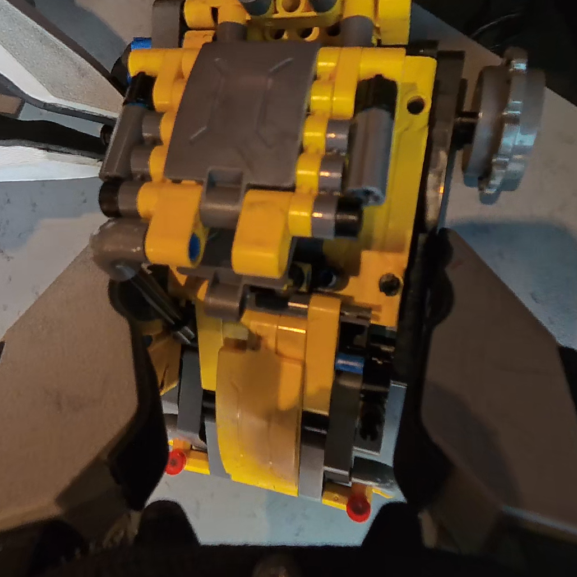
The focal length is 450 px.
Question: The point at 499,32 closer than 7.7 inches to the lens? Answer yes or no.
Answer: yes

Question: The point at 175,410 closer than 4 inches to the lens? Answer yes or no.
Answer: no

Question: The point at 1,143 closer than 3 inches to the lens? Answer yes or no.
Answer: no

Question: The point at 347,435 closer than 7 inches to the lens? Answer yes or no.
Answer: yes

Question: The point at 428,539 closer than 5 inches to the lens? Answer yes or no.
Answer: yes

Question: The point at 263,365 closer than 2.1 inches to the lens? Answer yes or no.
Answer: no

